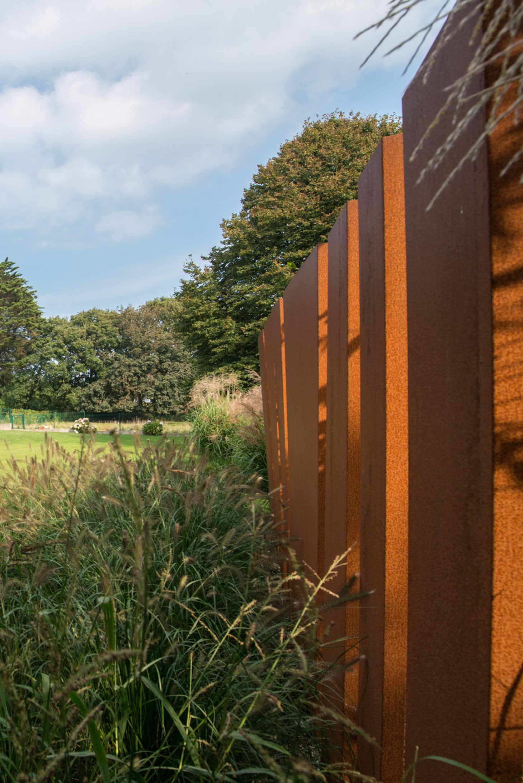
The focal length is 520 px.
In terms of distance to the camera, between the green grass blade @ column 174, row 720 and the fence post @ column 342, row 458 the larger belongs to the fence post.
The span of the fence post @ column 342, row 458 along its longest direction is 2.0 metres.
